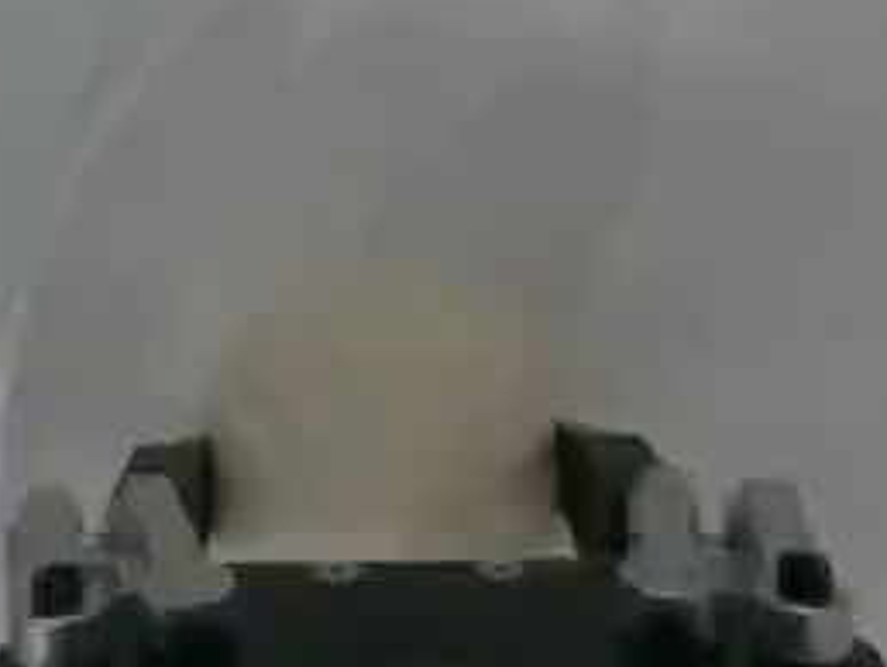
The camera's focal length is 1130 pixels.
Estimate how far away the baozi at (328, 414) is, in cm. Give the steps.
Physical size ≈ 6.2 cm
Edge pixels: (204, 419), (547, 406)
Size in pixels = √((547 − 204)² + (419 − 406)²) = 343 px
Depth = focal length × physical size ÷ size in pixels = 1130 × 6.2 ÷ 343 = 20.4 cm
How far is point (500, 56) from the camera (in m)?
0.234
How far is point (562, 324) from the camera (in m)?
0.235
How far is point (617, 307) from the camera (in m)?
0.235
